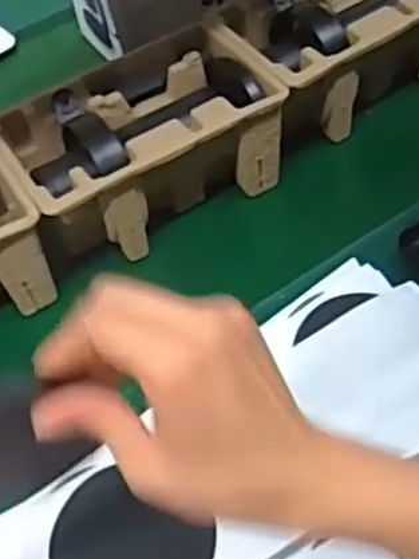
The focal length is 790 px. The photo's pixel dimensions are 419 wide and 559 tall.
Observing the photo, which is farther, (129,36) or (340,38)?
(129,36)

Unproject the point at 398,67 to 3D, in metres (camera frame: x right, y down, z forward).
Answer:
(0.186, -0.209, 0.769)

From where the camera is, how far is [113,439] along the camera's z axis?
0.32 m

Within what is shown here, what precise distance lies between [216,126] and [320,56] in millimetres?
117

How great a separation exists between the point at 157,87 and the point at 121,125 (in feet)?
0.22

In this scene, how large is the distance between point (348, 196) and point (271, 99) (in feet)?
0.48

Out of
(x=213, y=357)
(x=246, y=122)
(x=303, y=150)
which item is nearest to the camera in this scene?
(x=213, y=357)

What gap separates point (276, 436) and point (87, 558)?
0.20m

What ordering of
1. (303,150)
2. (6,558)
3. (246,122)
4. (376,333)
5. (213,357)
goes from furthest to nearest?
(303,150)
(246,122)
(376,333)
(6,558)
(213,357)

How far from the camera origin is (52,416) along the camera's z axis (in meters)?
0.33

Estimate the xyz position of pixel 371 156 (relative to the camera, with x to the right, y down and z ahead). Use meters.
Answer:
(0.155, -0.118, 0.747)

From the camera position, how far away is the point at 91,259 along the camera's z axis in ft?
2.31

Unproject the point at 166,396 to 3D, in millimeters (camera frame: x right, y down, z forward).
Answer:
(-16, 43, 295)

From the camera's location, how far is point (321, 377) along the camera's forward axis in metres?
0.56

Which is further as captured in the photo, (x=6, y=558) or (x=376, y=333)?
(x=376, y=333)

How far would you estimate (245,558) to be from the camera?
447mm

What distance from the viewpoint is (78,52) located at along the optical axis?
2.968 ft

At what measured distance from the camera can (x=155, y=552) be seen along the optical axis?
45.5 cm

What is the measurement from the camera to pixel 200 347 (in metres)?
0.30

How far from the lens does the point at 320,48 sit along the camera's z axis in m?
0.68

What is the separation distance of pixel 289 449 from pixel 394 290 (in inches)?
10.76
